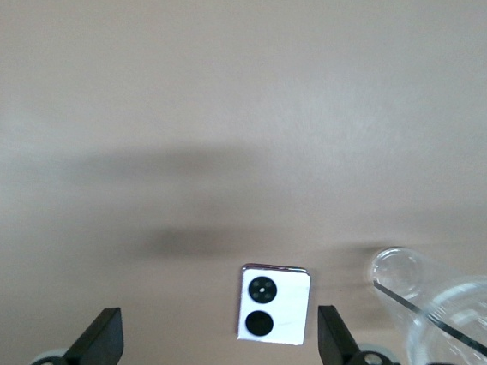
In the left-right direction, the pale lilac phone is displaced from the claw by 4.9 cm right.
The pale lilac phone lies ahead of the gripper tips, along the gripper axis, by 19.5 cm.
